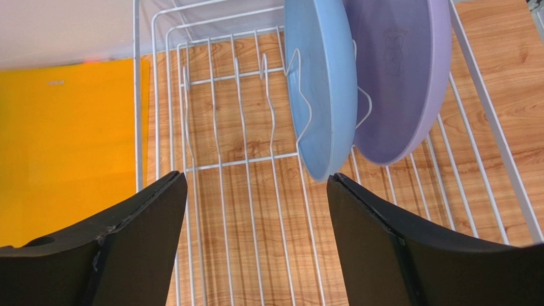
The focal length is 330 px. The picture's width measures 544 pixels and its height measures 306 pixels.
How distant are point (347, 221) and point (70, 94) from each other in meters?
0.427

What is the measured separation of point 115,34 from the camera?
39.9cm

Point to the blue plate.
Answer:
(316,74)

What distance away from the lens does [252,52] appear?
1.365 ft

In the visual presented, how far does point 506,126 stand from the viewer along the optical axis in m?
0.375

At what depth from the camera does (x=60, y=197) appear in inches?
15.17

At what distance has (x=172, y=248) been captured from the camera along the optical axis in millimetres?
127

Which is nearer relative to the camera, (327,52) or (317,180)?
(327,52)

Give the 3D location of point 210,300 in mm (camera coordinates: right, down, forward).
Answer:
(-66, 159, 356)

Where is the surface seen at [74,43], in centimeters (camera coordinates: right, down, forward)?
(-25.3, -14.0, 40.0)

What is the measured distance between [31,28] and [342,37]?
0.371 metres

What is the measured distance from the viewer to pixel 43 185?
38.8 centimetres

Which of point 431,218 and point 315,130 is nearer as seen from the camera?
point 315,130

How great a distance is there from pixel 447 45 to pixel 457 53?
0.736ft

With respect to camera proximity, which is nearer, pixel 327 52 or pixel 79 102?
pixel 327 52

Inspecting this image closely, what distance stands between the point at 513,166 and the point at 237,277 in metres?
0.274

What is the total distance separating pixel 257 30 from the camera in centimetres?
41.8

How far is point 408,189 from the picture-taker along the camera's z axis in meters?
0.367
